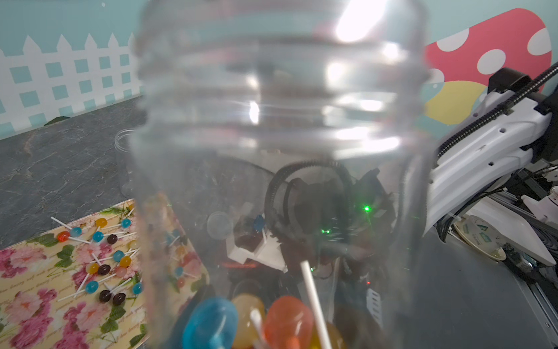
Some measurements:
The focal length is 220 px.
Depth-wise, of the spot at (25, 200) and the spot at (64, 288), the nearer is the spot at (64, 288).
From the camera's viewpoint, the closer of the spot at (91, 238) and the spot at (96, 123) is the spot at (91, 238).
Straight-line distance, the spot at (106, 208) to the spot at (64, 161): 14.8 centimetres.
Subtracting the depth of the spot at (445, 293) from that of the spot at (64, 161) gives -9.0 centimetres.
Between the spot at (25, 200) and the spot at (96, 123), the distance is 24.5 centimetres.
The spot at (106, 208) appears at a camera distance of 39.8 centimetres.
